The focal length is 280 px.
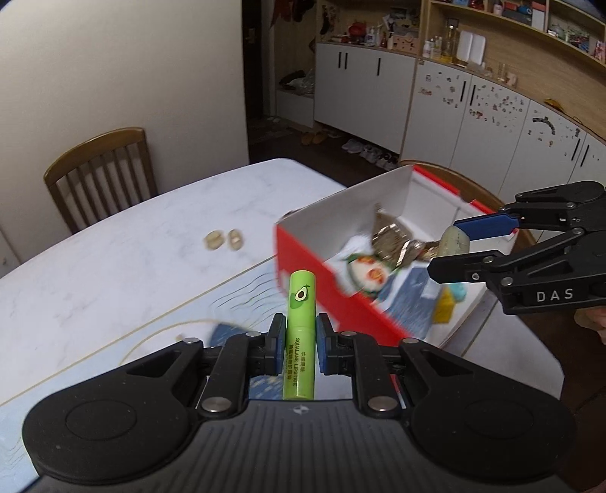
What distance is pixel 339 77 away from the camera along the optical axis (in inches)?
81.54

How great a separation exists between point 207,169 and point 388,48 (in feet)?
5.714

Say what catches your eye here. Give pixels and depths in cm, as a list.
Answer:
- green lipstick tube [300,334]: 14.2 cm
- white marble table [114,266]: 40.1 cm
- bar [455,240]: 18.5 cm
- crumpled gold wrapper [394,237]: 34.9 cm

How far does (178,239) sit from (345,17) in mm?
2702

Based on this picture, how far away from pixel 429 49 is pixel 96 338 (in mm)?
2209

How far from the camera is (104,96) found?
2.545ft

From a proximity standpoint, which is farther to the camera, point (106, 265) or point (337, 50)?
point (337, 50)

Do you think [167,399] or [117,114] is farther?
[117,114]

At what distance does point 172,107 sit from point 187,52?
250 millimetres

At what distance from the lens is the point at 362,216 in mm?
419

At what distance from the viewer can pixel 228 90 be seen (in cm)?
113.3

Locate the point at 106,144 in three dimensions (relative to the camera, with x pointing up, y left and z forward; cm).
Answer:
(41.3, 73.7, 83.7)

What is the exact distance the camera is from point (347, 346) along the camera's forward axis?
10.8cm

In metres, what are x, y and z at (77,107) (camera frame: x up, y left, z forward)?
(0.552, 0.848, 0.716)

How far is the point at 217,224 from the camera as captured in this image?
480 mm

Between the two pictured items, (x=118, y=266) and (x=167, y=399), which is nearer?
(x=167, y=399)

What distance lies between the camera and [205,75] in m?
1.017

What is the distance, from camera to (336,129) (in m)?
2.602
